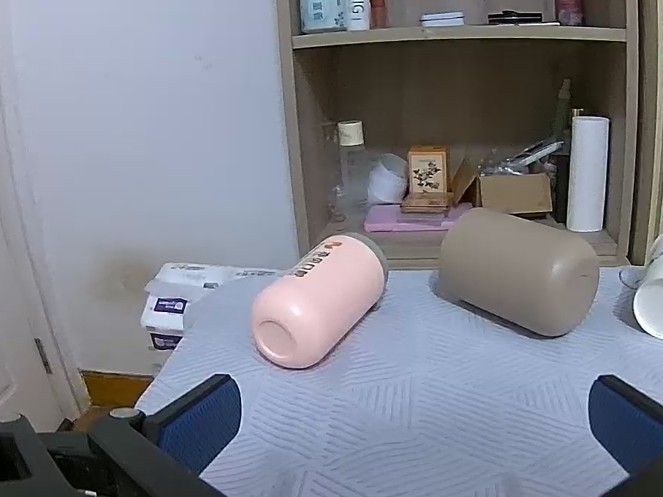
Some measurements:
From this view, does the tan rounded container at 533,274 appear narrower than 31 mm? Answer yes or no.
no
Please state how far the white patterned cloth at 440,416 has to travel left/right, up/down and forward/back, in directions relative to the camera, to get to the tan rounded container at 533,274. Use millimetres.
61 mm right; 75 mm up; 51 mm forward
